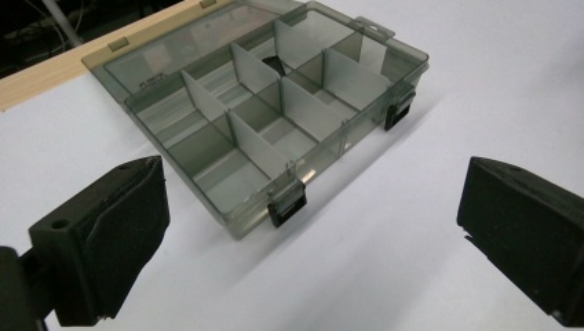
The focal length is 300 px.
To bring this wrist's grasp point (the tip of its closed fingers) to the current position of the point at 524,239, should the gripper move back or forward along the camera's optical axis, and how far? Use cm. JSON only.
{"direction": "back", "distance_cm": 4.3}

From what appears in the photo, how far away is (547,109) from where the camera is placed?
246 mm

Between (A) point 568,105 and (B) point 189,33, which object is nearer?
(A) point 568,105

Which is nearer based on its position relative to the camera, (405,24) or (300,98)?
(300,98)

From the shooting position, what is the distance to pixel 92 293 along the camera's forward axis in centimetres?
6.2

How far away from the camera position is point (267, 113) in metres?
0.234

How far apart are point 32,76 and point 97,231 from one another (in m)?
0.385

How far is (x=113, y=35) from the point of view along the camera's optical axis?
1.237ft

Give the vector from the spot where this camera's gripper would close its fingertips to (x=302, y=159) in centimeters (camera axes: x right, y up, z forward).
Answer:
(-0.4, 1.1, 6.3)

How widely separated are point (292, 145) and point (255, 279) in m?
0.103

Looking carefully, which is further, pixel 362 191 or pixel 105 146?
pixel 105 146

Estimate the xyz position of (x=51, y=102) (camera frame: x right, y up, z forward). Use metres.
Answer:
(-0.226, 0.059, 0.278)

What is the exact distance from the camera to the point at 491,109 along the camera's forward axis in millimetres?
248

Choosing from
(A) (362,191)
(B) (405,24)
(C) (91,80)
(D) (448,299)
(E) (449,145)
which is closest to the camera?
(D) (448,299)

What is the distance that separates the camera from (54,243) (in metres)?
0.056

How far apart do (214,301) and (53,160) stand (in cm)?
18.0

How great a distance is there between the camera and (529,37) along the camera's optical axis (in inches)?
11.93

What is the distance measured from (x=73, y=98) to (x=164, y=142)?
119 mm

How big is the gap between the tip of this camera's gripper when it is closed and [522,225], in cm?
6.3

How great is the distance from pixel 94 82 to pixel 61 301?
0.297 metres

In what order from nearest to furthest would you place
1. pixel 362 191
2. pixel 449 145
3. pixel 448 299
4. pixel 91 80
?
pixel 448 299 → pixel 362 191 → pixel 449 145 → pixel 91 80

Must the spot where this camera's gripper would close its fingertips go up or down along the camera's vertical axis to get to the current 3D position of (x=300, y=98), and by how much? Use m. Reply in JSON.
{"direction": "up", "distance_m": 0.056}

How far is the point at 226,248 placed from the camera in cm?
18.9

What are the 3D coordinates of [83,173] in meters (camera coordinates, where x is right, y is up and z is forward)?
(-0.161, -0.006, 0.228)

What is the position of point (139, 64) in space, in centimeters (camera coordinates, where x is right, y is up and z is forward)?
(-15.3, 10.2, 29.8)

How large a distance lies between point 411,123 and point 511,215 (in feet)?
0.596

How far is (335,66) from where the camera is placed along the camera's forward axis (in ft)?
0.783
